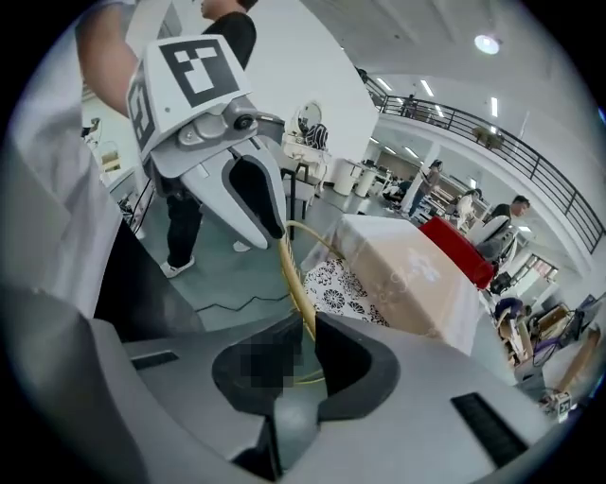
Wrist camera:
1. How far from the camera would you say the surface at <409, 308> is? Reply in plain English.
I'd estimate 31.1cm.
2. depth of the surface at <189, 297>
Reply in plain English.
Looks like 70.3cm.
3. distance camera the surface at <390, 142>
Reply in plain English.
About 406.7cm.
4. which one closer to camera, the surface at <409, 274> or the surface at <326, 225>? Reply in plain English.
Should be the surface at <409, 274>.
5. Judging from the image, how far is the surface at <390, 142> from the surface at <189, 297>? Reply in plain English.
Estimated: 638.2cm.
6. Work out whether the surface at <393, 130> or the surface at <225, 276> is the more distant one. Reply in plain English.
The more distant is the surface at <393, 130>.
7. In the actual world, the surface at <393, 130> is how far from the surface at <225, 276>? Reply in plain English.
Estimated: 576.4cm.
